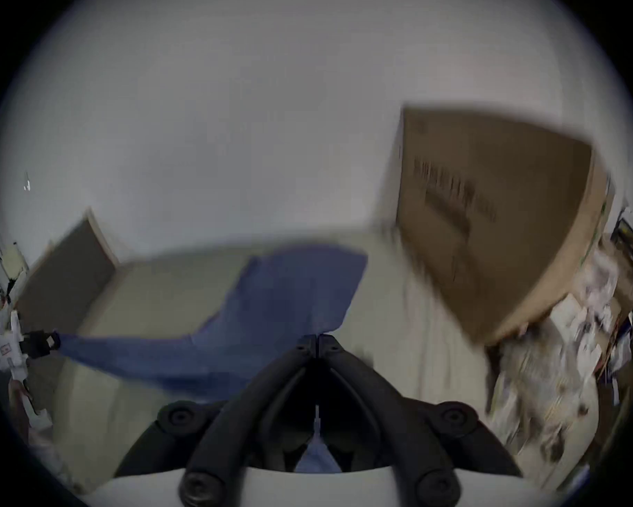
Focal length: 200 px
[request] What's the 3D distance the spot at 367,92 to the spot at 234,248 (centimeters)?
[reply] 69.3 centimetres
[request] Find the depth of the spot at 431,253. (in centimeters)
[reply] 51.5 centimetres
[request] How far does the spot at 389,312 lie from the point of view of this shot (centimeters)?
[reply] 41.2 centimetres
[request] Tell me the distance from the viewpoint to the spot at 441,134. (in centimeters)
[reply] 36.5 centimetres
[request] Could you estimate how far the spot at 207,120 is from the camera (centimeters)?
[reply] 48.0 centimetres
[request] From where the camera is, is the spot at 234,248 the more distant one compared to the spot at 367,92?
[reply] Yes
